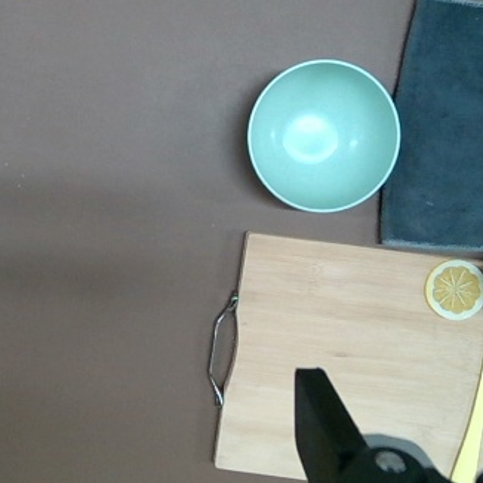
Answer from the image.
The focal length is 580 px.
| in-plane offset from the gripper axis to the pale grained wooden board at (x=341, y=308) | Right 184 mm, down 118 mm. |
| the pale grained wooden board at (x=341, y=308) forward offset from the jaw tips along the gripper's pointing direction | 372 mm. |
